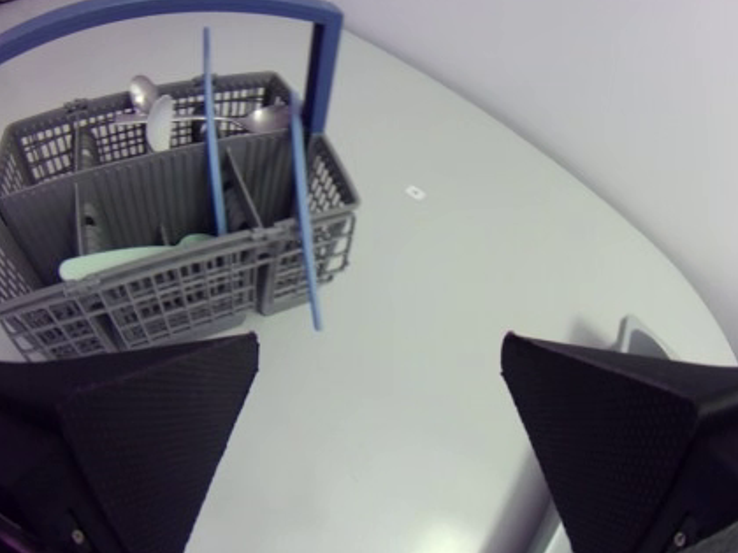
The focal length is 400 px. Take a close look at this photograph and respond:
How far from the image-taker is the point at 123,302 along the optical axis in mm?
178

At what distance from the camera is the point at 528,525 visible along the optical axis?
0.262 metres

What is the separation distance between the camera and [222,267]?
0.203 meters

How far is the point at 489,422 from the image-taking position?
30.7 centimetres

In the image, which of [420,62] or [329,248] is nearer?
[329,248]

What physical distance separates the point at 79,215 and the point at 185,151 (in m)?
0.075

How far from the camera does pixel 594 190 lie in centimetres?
56.6

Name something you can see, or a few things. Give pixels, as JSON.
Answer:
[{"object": "spoon", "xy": [146, 100]}]

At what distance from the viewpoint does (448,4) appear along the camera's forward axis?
500 mm

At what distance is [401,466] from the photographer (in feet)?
0.885

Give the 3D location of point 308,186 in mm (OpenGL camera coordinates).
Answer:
(-43, 63, -277)

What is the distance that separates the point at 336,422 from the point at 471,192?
309mm

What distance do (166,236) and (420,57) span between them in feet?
1.731

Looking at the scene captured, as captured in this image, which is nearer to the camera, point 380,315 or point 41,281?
point 41,281

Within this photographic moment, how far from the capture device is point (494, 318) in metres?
0.365

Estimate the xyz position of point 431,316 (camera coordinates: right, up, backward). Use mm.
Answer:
(54, -36, -346)

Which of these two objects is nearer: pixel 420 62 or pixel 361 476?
pixel 361 476

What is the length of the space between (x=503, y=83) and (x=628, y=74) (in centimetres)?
19.9
